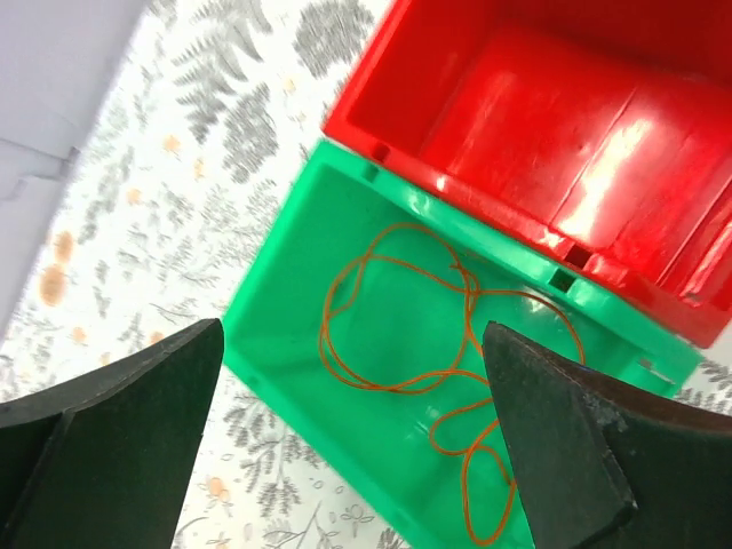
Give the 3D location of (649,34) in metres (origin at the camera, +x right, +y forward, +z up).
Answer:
(0.129, 0.196, 0.108)

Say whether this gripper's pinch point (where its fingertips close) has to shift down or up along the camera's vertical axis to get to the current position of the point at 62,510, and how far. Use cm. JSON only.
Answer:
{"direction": "down", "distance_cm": 1.9}

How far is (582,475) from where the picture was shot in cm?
8.5

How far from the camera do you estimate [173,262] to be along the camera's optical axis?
0.358 m

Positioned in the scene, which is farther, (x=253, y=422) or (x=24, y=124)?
(x=24, y=124)

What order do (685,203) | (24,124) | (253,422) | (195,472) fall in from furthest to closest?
1. (24,124)
2. (195,472)
3. (253,422)
4. (685,203)

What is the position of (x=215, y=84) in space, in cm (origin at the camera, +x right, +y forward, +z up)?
(-11.2, 35.3, 15.4)

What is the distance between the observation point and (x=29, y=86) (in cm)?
38.2

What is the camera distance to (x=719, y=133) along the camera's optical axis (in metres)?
0.199

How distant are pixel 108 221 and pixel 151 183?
62 mm

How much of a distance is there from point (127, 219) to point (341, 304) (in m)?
0.230

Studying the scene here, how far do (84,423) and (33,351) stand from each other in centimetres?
45.8

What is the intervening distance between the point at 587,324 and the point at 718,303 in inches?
2.25

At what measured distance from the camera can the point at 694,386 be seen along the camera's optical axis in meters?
0.199

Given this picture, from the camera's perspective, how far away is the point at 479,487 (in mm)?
223

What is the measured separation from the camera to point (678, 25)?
0.598ft

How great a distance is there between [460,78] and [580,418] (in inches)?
8.63

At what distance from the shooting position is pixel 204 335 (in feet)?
0.434

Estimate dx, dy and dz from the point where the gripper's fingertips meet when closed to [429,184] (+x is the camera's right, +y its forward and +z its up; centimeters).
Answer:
(3.1, 3.1, 5.6)

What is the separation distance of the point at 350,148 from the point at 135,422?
0.474 feet

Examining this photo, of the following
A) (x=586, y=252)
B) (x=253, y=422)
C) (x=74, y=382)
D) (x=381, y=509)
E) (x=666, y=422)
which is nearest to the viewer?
(x=666, y=422)

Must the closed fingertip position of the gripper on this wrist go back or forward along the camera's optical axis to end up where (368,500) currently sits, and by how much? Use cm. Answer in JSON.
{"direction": "forward", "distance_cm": 3.2}

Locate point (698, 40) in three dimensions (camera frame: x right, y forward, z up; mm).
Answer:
(142, 184, 99)

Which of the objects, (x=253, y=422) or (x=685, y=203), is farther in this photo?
(x=253, y=422)

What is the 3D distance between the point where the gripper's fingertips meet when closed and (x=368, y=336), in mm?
122

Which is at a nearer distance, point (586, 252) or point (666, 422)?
point (666, 422)

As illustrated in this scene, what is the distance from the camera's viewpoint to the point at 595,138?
0.732 ft
